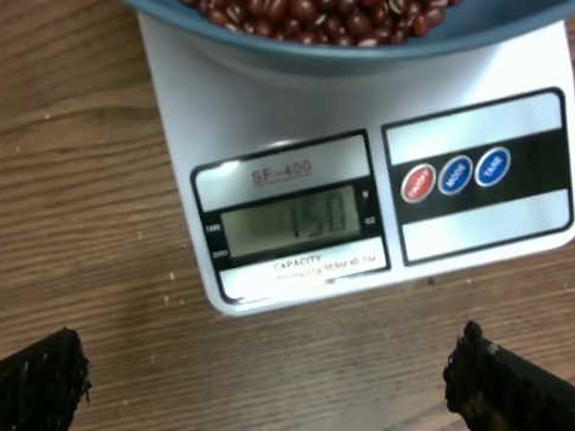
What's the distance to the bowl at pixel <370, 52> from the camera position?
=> 6.5 cm
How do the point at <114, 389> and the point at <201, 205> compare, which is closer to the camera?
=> the point at <201, 205>
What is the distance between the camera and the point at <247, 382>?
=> 17.3 cm
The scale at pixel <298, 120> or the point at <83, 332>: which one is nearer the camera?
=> the scale at pixel <298, 120>
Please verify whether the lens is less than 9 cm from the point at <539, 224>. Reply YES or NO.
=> NO
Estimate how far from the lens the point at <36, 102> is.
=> 16.4 cm
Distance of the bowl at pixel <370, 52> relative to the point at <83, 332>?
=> 16.8 cm
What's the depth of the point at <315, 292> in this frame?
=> 15.6 cm
